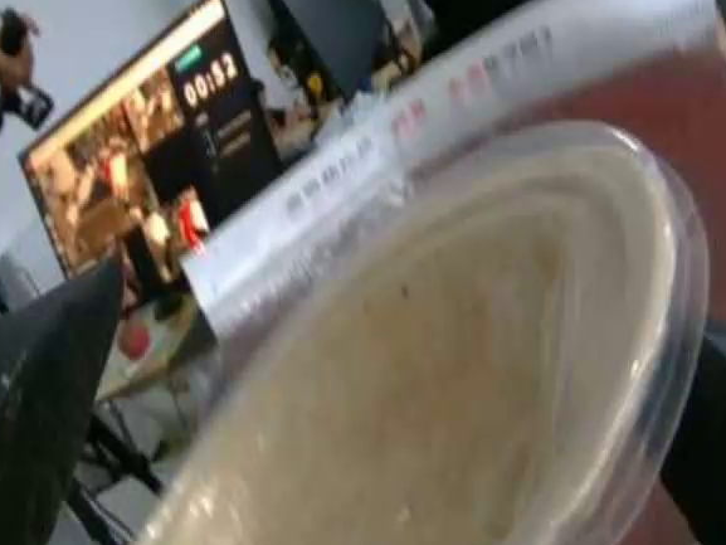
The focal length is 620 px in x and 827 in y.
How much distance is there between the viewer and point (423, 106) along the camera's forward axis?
0.33m

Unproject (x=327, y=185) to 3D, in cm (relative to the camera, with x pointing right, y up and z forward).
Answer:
(-2.0, 3.6, 33.6)

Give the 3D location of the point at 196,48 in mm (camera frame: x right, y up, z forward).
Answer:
(-317, 320, 1151)

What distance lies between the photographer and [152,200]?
126.0 cm

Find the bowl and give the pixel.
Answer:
(412, 441)

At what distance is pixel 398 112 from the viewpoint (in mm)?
333

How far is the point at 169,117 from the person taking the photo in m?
1.20

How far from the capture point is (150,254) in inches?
50.96

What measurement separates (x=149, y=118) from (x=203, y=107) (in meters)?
0.13

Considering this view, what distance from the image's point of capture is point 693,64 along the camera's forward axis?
24.2 cm

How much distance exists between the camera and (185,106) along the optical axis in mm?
1186

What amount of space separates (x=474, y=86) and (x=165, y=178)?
1.04 m

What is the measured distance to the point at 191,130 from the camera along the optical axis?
1195mm
